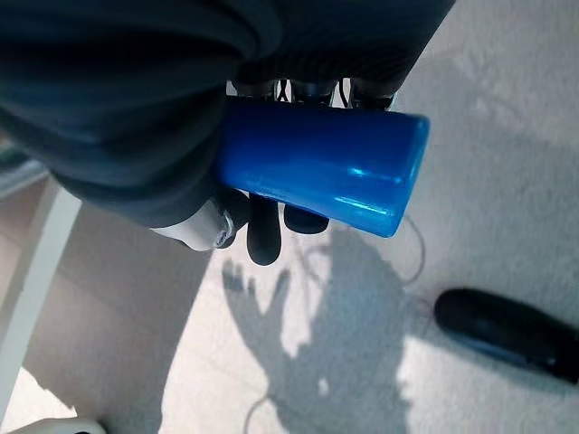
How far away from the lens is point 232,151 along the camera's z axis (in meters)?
0.089

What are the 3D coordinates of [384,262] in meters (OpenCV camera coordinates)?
(0.144, 0.040, 0.379)

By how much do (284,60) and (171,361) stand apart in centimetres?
46.7

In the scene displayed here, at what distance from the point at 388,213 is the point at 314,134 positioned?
3.1cm

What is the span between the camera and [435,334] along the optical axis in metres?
0.350

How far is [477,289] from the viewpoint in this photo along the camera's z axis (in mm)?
347

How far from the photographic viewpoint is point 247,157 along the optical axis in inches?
3.50

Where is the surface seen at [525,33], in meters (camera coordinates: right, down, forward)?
(0.327, -0.262, 0.369)

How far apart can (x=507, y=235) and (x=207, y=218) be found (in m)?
0.397

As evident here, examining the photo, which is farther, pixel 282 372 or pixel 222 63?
pixel 282 372

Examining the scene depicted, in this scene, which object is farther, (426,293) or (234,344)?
(234,344)

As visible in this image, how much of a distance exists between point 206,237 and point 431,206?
0.362 m

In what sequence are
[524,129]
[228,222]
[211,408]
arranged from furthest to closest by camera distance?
[211,408], [524,129], [228,222]

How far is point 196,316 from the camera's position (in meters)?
0.434

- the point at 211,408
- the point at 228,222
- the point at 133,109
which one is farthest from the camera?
the point at 211,408

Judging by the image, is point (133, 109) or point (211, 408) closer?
point (133, 109)

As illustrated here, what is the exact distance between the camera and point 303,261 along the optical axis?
0.404 meters

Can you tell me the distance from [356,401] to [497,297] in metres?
0.211

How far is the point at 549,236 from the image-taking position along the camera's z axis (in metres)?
0.334

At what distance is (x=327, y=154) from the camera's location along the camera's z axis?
3.21 inches

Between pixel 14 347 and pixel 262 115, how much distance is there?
1.205 ft

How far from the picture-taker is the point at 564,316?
1.042ft

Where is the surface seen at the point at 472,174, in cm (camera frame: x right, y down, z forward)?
(25.2, -7.4, 36.7)
